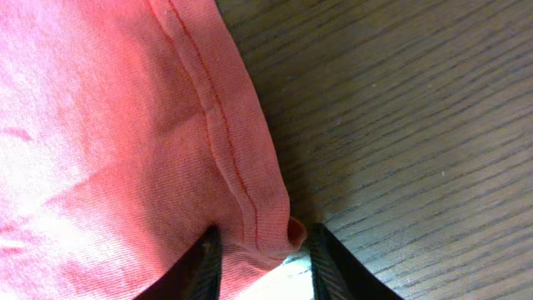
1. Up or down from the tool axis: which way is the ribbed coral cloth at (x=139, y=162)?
Up.
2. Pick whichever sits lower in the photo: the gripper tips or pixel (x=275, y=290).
Pixel (x=275, y=290).
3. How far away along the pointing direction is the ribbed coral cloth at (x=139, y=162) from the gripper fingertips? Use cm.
Approx. 0.9 cm.
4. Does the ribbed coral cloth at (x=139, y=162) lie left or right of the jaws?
Left.
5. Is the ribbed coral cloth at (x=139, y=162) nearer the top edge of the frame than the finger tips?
Yes.
